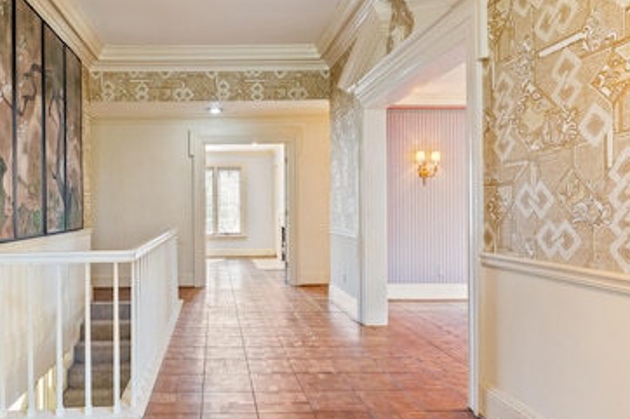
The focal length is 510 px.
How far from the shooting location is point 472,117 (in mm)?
2952

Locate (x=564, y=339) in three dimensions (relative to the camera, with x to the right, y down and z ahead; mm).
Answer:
(979, 526, 2297)

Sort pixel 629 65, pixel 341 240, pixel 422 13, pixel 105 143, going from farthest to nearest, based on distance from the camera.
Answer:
1. pixel 105 143
2. pixel 341 240
3. pixel 422 13
4. pixel 629 65

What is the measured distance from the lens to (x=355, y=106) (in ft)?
17.7

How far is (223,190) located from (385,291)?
24.1ft

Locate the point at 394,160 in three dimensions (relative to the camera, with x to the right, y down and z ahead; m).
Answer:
(0.92, -0.61, 6.60)

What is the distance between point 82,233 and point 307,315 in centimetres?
267

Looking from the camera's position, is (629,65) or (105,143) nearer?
(629,65)

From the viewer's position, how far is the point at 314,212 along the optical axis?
26.2ft

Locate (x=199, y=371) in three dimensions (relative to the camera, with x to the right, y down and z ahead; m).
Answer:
(-0.83, 1.14, 3.54)

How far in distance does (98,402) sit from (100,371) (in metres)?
0.45

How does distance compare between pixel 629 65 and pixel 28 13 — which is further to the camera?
pixel 28 13

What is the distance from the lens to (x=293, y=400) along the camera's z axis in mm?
3076

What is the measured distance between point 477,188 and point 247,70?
13.7ft

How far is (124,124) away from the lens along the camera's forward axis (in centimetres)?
738

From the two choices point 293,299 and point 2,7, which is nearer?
point 2,7

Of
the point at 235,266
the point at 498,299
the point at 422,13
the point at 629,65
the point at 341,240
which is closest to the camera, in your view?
the point at 629,65

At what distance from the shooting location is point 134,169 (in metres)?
7.43

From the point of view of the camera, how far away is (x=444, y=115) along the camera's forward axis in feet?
21.9

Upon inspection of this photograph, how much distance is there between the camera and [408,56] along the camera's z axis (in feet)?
12.3

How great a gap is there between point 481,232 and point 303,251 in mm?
5110

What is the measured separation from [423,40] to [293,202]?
15.1 feet

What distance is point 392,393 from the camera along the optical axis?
3.30 meters
